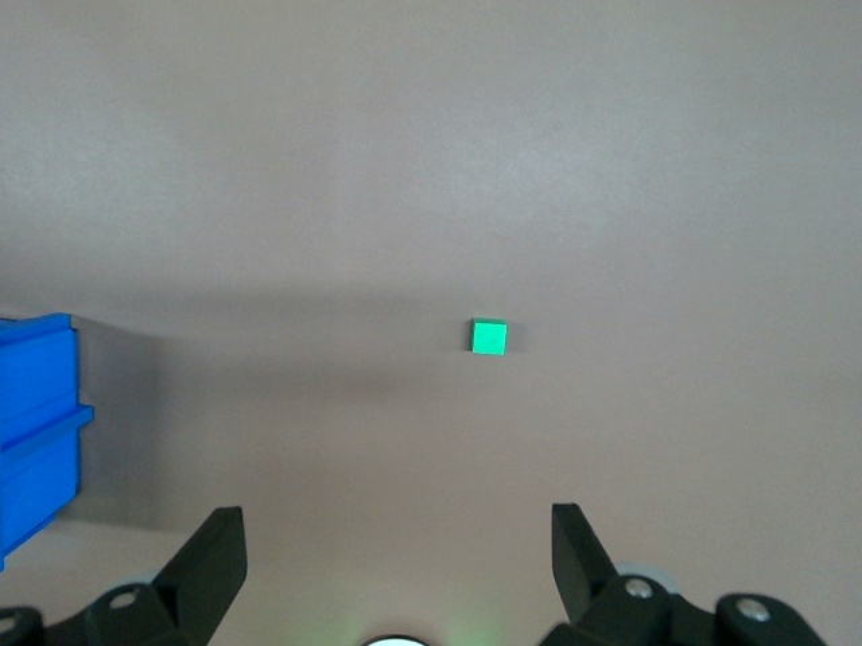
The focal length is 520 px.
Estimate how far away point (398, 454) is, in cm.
65.5
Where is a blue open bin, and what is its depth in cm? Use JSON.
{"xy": [34, 419], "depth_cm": 57.5}
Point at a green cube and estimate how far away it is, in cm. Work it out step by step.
Pixel: (489, 337)
Endpoints: (472, 337), (507, 337)
Span in the image = 507 - 472 = 35 px
Actual span: about 3.9 cm
Distance = focal length * actual span / span in the image = 520 * 3.9 / 35 = 57.9 cm
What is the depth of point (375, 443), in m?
0.653
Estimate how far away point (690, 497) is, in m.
0.653
